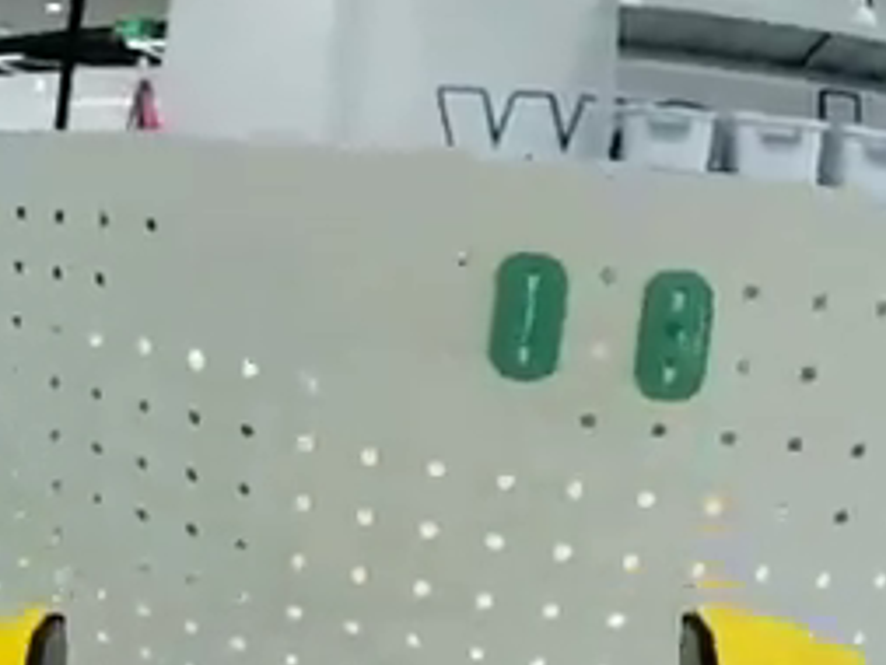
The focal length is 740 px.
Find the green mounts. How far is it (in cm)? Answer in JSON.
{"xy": [530, 316], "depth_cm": 25.2}
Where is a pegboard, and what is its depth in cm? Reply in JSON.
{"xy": [292, 502], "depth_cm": 28.4}
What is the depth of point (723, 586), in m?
0.235
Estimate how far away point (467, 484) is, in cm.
26.2
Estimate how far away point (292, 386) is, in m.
0.281
